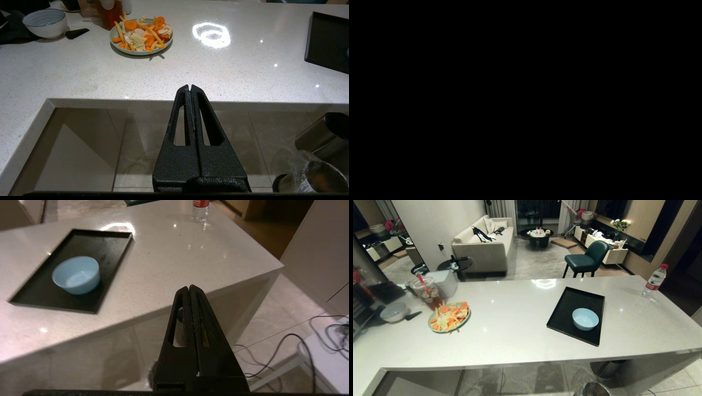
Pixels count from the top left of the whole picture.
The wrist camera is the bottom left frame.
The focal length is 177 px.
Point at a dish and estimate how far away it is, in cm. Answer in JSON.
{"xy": [76, 275], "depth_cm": 53.1}
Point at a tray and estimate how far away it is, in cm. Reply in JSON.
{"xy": [108, 251], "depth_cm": 60.3}
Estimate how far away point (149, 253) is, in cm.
60.4
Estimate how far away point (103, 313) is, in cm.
45.4
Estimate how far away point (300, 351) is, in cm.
51.0
